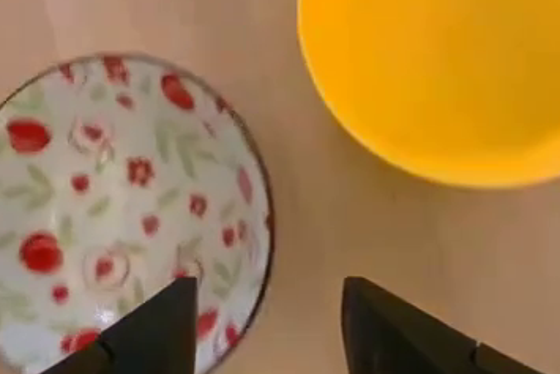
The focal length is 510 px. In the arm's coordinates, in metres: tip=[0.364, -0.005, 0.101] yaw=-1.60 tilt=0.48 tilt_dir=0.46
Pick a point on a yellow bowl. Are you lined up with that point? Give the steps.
Yellow bowl: at (502, 37)
Spot straight below the gripper: (313, 275)
Gap right in the image ~ 0.077 m
Gap up in the image ~ 0.096 m
Image right, in the arm's axes = (cos(yaw), sin(yaw)) = (cos(-1.60), sin(-1.60)) = (-0.029, -1.000)
Image up, in the arm's axes = (-sin(yaw), cos(yaw)) = (1.000, -0.029)
Move = gap right * image right + gap up * image up = 0.077 * (-0.029, -1.000) + 0.096 * (1.000, -0.029) = (0.094, -0.080) m
New position = tip + move = (0.364, -0.005) + (0.094, -0.080) = (0.458, -0.085) m
Distance to move = sqrt(0.094**2 + (-0.080)**2) = 0.123 m
Lined up (within 0.02 m)? 0.123 >= 0.02, so no
